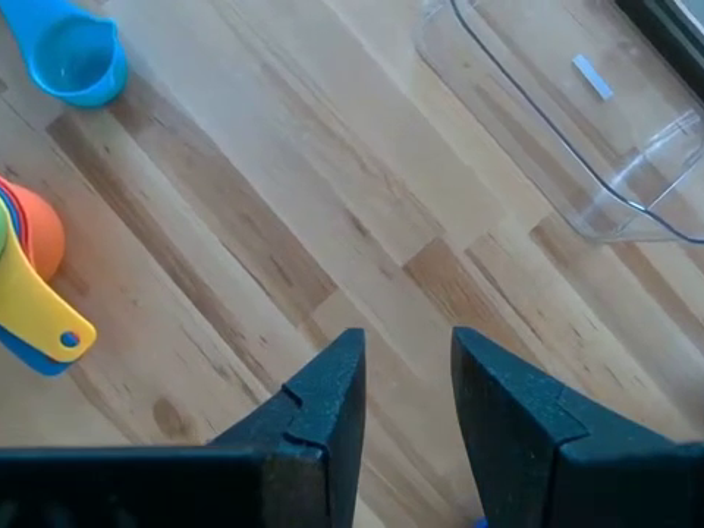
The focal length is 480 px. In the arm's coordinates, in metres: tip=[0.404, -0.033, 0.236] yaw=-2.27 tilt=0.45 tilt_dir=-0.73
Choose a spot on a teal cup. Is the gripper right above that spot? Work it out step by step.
Teal cup: pixel (75, 59)
Going straight down, the gripper lands at: (377, 321)
Offset right in the picture: about -0.223 m
Offset up in the picture: about 0.189 m
Picture right, in the arm's axes = (cos(yaw), sin(yaw)) = (cos(-2.27), sin(-2.27)) = (-0.644, -0.765)
Picture up, in the arm's axes = (-sin(yaw), cos(yaw)) = (0.765, -0.644)
Move = offset right * picture right + offset up * picture up = -0.223 * (-0.644, -0.765) + 0.189 * (0.765, -0.644) = (0.288, 0.049) m
Goal = tip + move = (0.404, -0.033) + (0.288, 0.049) = (0.692, 0.016) m
Length of the move = sqrt(0.288^2 + 0.049^2) = 0.292 m
Lined up (within 0.02 m)? 0.292 >= 0.02, so no
